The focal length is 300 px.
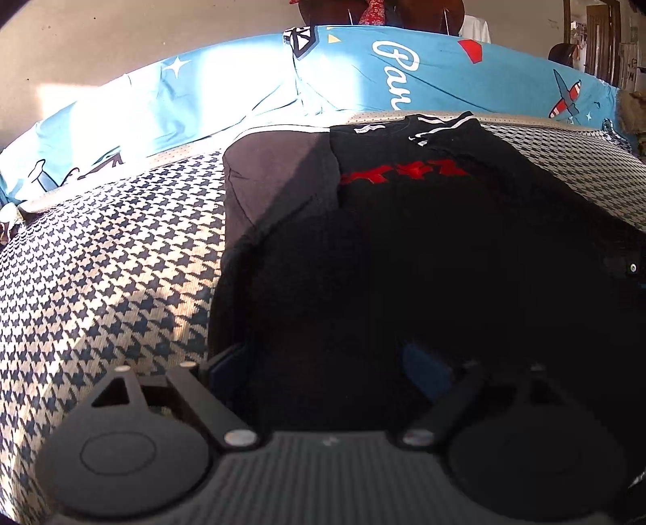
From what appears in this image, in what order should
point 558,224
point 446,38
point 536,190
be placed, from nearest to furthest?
point 558,224 < point 536,190 < point 446,38

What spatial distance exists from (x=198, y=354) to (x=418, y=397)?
0.126 m

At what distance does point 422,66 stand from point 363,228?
40.4cm

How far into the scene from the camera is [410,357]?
0.136 metres

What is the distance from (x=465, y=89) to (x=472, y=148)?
239 mm

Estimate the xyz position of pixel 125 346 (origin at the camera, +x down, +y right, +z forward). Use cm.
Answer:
(4.6, -14.0, 16.9)

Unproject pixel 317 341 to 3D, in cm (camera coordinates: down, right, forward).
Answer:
(3.4, -0.7, 16.3)

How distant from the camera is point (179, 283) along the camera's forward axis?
0.695ft

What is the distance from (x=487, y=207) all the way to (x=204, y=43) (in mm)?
1211

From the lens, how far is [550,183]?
0.271 meters

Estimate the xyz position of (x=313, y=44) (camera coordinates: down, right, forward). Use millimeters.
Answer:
(-377, -26, 376)

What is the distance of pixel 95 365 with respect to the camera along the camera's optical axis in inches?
6.16

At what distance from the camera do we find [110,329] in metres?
0.180

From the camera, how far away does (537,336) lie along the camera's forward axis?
5.87 inches

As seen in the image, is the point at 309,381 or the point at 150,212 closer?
the point at 309,381

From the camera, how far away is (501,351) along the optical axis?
0.480 feet

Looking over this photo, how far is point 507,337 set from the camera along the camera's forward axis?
152mm

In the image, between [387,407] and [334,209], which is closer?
[387,407]

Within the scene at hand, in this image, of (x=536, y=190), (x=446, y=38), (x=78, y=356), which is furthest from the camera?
(x=446, y=38)

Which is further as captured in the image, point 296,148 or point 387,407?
point 296,148

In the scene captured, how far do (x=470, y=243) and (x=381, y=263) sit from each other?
0.249 ft

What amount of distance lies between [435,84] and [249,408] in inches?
21.80

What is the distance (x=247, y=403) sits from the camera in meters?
0.137
